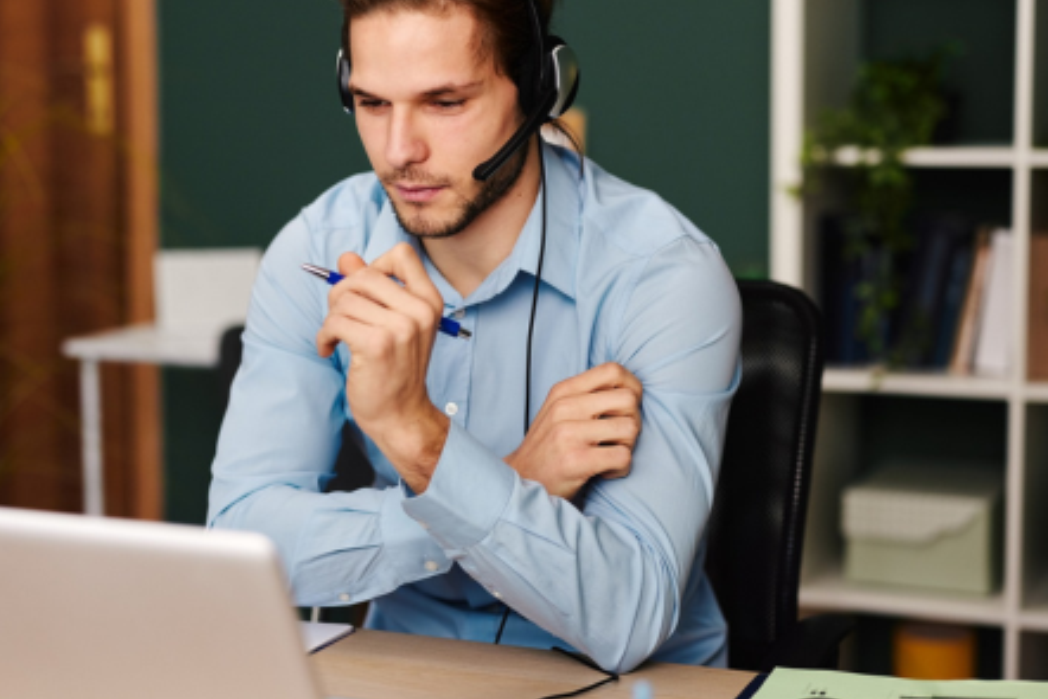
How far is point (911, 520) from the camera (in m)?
2.561
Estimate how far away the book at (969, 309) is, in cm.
254.9
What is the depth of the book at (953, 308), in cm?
256.4
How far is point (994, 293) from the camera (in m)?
2.527
